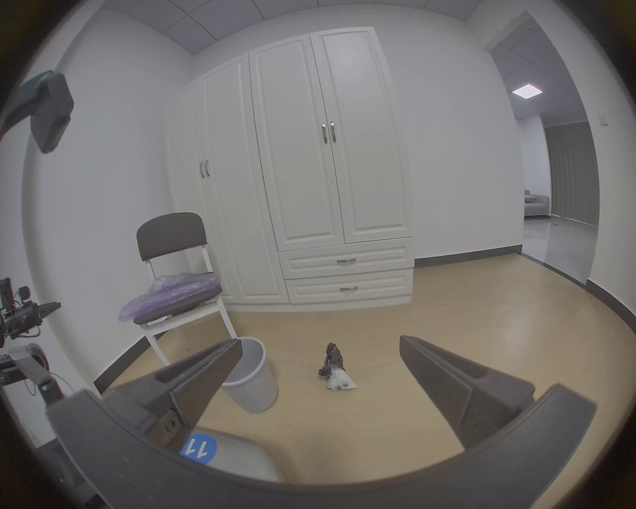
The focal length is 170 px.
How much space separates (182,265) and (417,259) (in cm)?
216.2

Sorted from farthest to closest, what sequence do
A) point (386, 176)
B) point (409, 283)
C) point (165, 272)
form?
point (165, 272)
point (409, 283)
point (386, 176)

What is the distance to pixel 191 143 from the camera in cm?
86.3

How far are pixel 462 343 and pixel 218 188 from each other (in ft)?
5.24

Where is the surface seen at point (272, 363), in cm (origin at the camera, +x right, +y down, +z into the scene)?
(-22.6, 53.4, 75.1)

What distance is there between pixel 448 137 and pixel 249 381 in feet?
6.82

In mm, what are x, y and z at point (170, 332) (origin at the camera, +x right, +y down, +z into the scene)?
(-1153, 602, 1012)

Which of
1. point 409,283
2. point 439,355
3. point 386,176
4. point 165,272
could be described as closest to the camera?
point 439,355

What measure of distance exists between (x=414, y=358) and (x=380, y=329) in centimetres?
91.4

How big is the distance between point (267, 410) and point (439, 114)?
2293 mm

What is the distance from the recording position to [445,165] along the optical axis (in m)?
1.19

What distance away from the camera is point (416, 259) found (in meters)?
1.50

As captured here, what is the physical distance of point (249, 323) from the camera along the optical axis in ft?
3.57

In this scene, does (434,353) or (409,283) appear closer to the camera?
(434,353)

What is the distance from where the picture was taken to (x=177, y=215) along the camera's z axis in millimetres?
757

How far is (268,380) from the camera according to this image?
523 millimetres

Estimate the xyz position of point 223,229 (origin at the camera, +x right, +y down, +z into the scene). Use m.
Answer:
(-0.613, -0.165, 1.027)

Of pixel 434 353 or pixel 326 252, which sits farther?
pixel 326 252

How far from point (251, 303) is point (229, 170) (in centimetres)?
90.7

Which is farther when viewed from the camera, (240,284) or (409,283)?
(240,284)

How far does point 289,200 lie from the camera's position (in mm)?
920

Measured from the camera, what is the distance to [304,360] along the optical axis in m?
0.75

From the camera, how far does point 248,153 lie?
0.86 m
